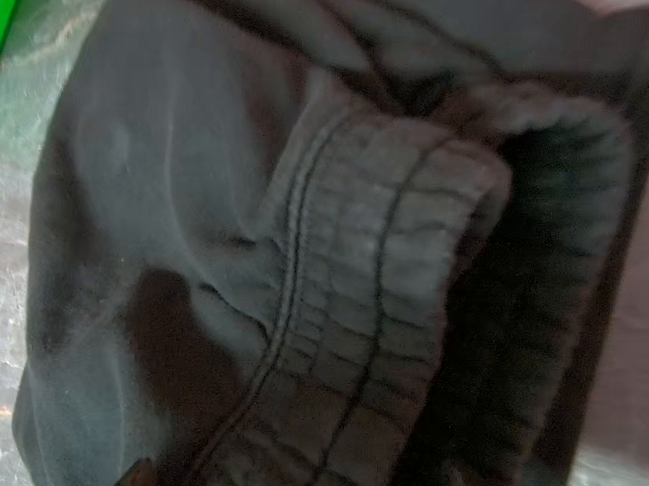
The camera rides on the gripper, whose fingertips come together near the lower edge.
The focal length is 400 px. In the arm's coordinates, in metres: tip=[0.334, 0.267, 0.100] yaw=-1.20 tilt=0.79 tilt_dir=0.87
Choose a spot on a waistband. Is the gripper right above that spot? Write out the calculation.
Waistband: at (344, 283)
Spot straight below the gripper: (373, 424)
Gap right in the image ≈ 0.017 m (measured parallel to the ground, though from here the point appears left of the landing spot)
Gap up in the image ≈ 0.044 m
Image right, in the arm's axes = (cos(yaw), sin(yaw)) = (cos(-1.20), sin(-1.20)) = (0.362, -0.932)
Image up, in the arm's axes = (-sin(yaw), cos(yaw)) = (0.932, 0.362)
Move = gap right × image right + gap up × image up = 0.017 × (0.362, -0.932) + 0.044 × (0.932, 0.362) = (0.047, 0.000) m
New position = tip + move = (0.334, 0.267) + (0.047, 0.000) = (0.381, 0.267) m
Distance to move = √(0.047² + 0.000²) = 0.047 m
Lined up (within 0.02 m)? 0.047 ≥ 0.02, so no
